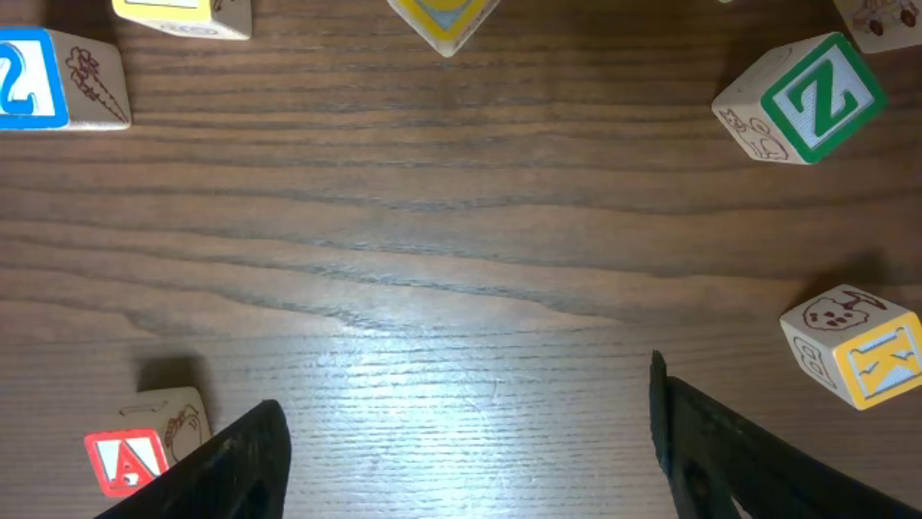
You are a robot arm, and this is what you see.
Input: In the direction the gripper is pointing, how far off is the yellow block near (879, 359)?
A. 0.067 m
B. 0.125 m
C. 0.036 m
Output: A
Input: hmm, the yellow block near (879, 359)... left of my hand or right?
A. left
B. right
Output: B
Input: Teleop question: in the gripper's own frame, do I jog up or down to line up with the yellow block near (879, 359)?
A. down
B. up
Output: A
